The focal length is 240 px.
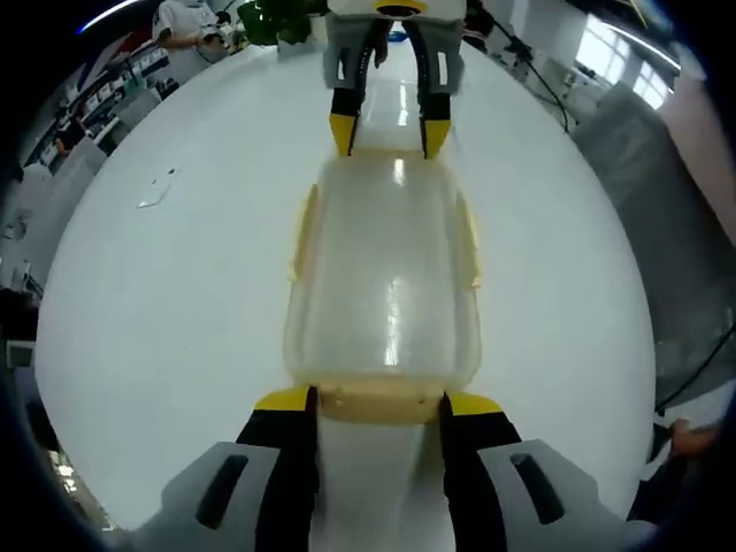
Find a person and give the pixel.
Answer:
(190, 23)

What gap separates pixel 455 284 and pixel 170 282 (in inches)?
8.73

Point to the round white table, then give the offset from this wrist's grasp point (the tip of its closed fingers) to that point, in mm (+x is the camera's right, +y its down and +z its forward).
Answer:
(173,312), offset (-155, -22, 15)

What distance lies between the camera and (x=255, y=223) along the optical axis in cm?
17.1

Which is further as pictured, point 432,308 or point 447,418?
point 432,308

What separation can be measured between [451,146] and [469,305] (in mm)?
165

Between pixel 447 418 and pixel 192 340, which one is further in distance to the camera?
pixel 192 340

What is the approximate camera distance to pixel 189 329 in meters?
0.134

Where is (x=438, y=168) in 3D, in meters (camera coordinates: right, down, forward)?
(0.056, -0.095, 0.197)

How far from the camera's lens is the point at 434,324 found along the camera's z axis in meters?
0.139

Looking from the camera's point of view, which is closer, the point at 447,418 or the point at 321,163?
the point at 447,418

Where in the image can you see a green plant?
[277,17]

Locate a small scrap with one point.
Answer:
[155, 190]

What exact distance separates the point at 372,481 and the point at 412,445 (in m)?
0.032

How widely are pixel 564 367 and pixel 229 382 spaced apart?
0.733ft

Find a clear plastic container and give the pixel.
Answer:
[385,288]

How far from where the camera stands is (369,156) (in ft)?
0.661

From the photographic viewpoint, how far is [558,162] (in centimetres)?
22.0

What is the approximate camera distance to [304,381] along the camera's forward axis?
4.89 inches

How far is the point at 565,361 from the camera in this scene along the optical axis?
0.412 ft

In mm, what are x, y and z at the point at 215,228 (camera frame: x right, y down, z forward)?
(-135, -40, 170)

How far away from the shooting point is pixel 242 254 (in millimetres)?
159
